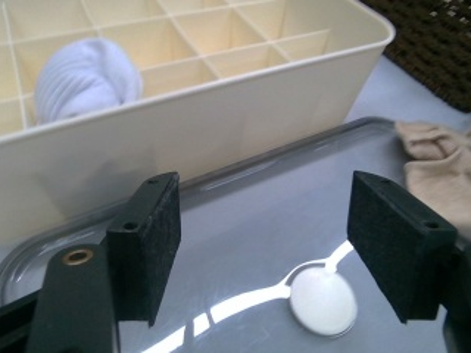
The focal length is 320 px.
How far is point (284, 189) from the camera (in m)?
0.217
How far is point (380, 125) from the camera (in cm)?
26.3
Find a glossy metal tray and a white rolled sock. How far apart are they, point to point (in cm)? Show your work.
Glossy metal tray: at (252, 221), depth ≈ 20.0 cm
White rolled sock: at (87, 80), depth ≈ 17.2 cm
Difference across the image ≈ 12.1 cm
Depth difference = 20.0 − 17.2 = 2.8 cm
Straight-line distance = √(difference across the image² + depth difference²) = √(12.1² + 2.8²) = 12.4 cm
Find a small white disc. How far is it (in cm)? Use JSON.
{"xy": [323, 302], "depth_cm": 16.5}
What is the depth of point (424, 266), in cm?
6.8
